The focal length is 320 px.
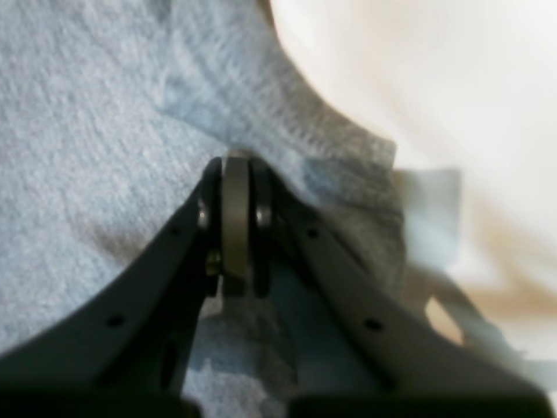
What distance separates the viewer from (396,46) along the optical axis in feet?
0.336

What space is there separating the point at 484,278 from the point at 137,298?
0.103 m

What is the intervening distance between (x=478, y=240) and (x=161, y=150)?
108 millimetres

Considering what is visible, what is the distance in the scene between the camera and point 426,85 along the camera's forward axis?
0.340ft

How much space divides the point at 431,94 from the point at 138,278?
100 millimetres

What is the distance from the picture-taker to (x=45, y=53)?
0.353 ft

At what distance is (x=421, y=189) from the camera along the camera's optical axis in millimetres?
103

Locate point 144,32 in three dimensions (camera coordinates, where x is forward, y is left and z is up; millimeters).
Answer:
(103, 45, 60)

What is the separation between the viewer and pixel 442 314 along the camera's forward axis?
4.39 inches

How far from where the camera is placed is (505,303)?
0.354 ft

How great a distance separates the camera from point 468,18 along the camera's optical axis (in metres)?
0.098

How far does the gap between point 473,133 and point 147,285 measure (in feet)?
0.341

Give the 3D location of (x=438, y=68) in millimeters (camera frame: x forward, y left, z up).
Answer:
(102, -48, 43)

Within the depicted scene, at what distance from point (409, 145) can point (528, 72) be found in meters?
0.039

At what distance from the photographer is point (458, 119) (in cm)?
10.5

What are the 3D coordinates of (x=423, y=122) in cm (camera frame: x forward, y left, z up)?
(10.2, -4.3, 2.6)

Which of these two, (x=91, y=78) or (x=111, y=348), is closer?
(x=111, y=348)

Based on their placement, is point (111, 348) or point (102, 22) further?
point (102, 22)

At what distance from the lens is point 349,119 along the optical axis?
0.339ft

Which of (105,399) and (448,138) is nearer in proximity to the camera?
(105,399)
